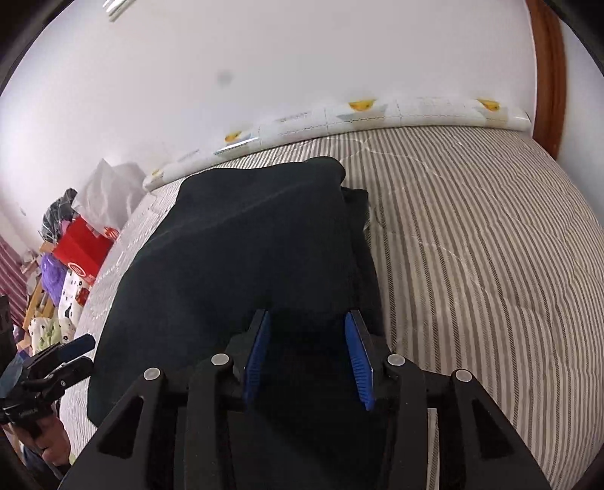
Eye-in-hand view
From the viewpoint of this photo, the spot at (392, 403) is 6.1 cm away.
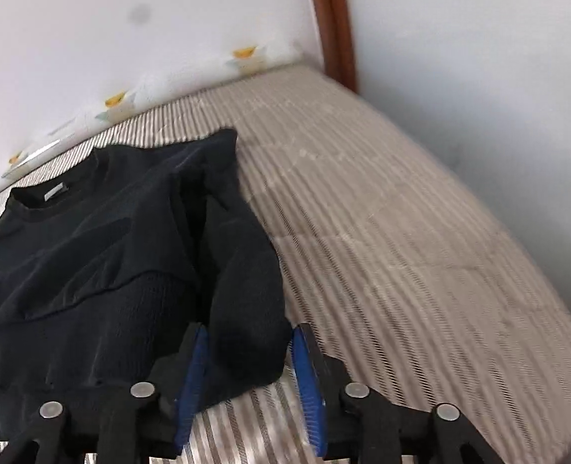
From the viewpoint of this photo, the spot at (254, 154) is 33.3 cm away.
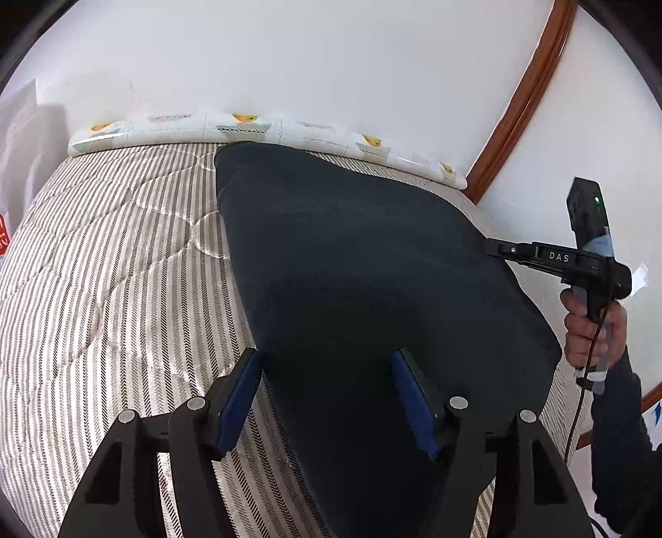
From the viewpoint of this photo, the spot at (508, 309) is 19.8 cm away.
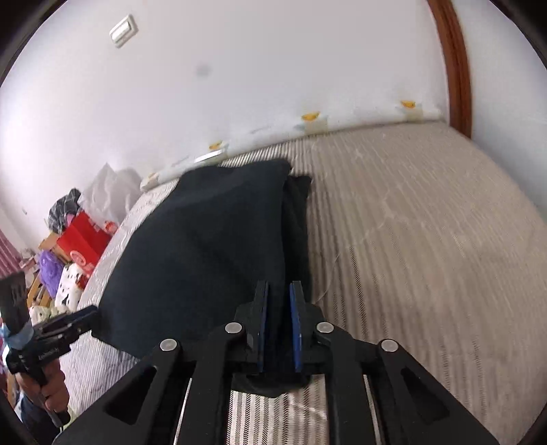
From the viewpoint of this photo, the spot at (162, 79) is 38.0 cm away.
